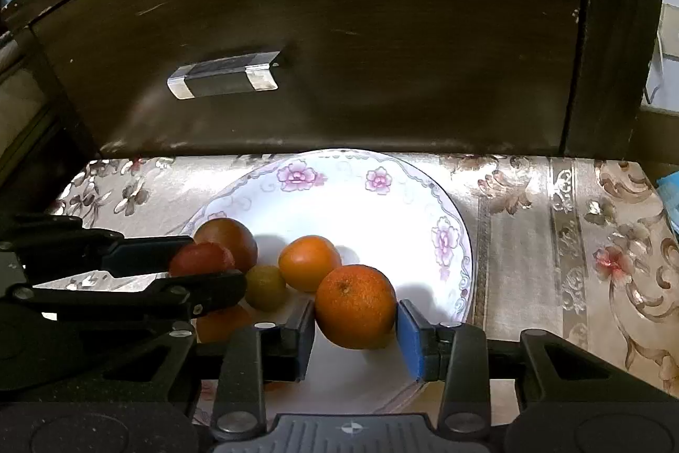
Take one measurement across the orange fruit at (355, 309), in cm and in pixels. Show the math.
True size ≈ 3.1 cm
Edges: (355, 264), (355, 349)
Size in the image = 349 - 264 = 85 px
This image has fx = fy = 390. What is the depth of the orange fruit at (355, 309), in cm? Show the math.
Depth = focal length × true size / size in the image = 390 × 3.1 / 85 = 14.2 cm
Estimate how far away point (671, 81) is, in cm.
47.3
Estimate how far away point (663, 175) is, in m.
0.561
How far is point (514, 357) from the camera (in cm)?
8.2
